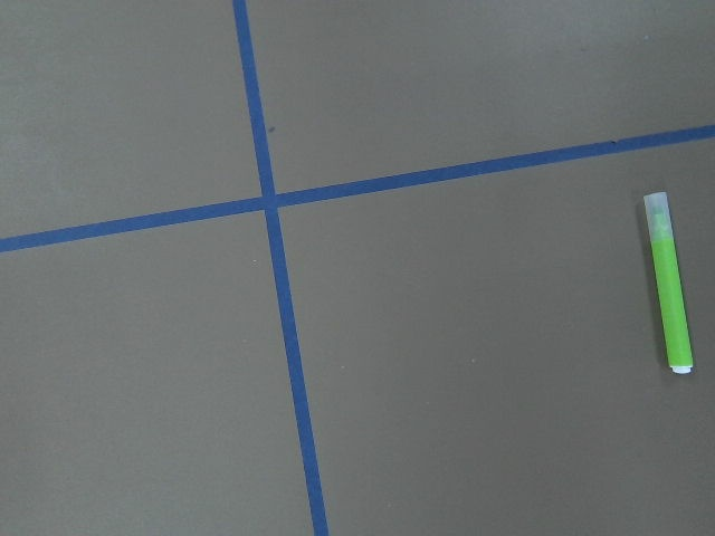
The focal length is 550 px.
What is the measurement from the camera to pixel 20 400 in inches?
14.51

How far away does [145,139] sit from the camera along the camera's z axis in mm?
389

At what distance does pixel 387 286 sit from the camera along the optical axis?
1.269 feet

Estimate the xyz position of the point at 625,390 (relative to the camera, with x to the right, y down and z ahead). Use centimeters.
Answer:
(16.0, 8.6, 38.8)

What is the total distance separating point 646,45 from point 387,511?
0.391 metres

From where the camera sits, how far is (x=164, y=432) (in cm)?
37.1

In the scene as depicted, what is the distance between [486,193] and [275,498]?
0.259 metres

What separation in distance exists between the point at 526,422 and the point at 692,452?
12.1cm

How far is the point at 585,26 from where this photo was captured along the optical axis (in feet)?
1.350

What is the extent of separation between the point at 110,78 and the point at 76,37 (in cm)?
4.0

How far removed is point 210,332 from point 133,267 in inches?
2.78

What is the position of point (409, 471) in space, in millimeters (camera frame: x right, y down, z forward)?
(6, 140, 376)

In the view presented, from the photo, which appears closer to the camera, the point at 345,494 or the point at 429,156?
the point at 345,494

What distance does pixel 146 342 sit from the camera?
37.6cm

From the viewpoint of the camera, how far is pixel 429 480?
376mm

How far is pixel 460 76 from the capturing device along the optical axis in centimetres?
40.4

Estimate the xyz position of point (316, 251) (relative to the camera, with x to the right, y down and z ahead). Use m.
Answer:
(-0.060, -0.013, 0.387)

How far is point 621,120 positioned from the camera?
0.405 metres

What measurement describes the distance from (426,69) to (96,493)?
0.375m
